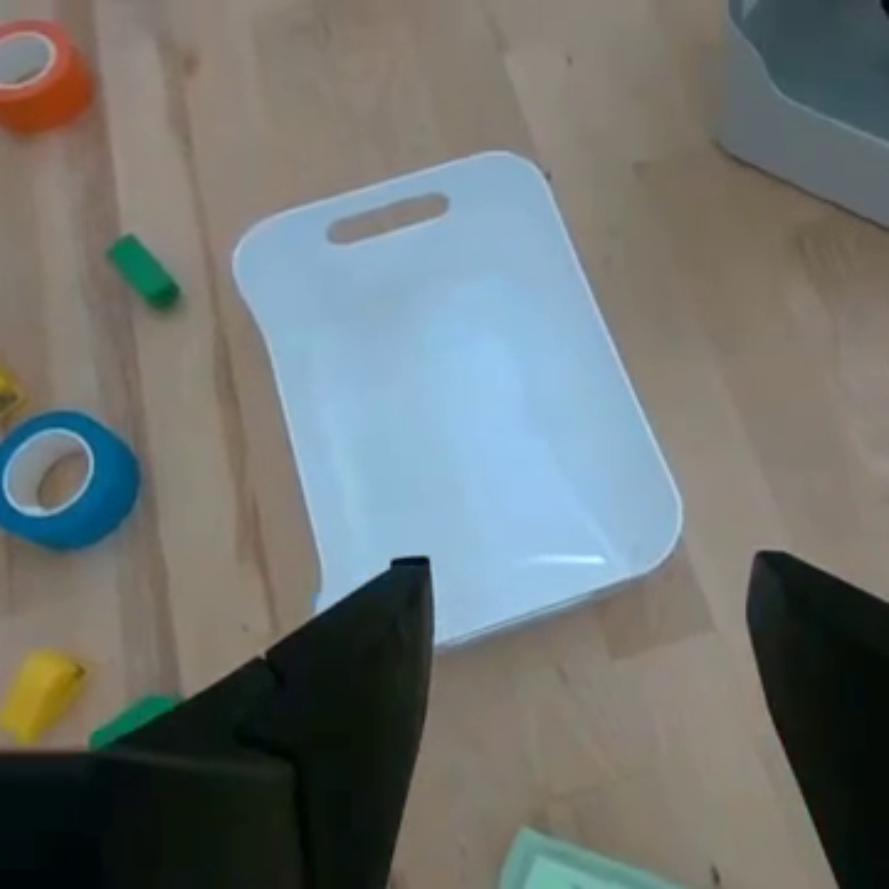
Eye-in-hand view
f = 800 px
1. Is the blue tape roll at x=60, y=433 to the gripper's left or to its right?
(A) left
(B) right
(A)
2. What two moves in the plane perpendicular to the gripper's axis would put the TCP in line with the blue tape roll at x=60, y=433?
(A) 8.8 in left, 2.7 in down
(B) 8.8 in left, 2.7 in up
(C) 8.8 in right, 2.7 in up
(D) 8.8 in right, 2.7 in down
(A)
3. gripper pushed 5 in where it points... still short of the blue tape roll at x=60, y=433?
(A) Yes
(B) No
(A)
